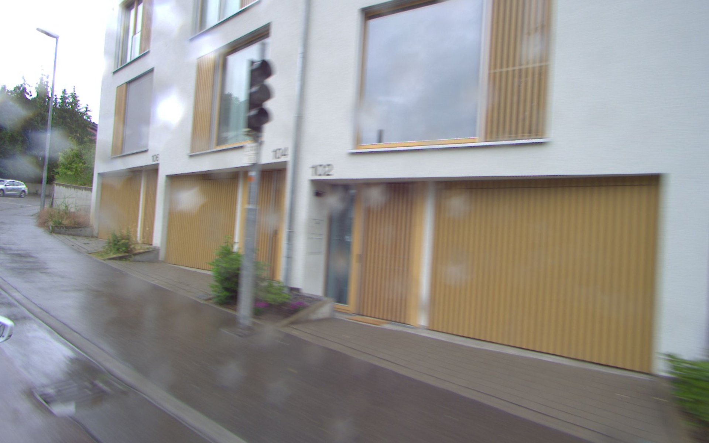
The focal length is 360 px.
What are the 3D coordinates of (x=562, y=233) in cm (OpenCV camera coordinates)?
(273, 3, 483)

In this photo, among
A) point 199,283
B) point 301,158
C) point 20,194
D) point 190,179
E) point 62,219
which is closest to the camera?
point 301,158

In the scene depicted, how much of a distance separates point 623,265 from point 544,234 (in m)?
0.93

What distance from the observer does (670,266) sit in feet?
13.9

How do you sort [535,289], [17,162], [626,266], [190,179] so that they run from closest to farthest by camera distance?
[626,266] → [535,289] → [190,179] → [17,162]

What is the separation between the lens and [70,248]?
32.2 ft

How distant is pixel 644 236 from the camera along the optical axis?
4.36 m

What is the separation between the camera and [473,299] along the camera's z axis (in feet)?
17.6

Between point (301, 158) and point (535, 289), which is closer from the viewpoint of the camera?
point (535, 289)

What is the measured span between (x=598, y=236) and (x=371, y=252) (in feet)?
10.9

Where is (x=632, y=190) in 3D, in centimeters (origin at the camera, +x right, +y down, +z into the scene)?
(337, -48, 444)

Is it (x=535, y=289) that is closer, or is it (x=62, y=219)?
(x=535, y=289)

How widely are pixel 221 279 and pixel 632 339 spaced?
7211 mm

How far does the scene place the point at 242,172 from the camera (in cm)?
807

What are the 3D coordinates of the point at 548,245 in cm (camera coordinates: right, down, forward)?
(259, 18, 489)

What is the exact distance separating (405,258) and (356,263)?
1.48m

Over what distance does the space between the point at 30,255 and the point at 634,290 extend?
11.5 m

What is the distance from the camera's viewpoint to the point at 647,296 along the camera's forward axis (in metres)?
4.31

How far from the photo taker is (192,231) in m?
9.17

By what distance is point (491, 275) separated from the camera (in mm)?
5260

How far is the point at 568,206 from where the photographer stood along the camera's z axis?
15.7 ft

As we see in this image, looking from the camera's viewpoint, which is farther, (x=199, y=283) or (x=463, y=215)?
(x=199, y=283)

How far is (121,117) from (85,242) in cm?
404
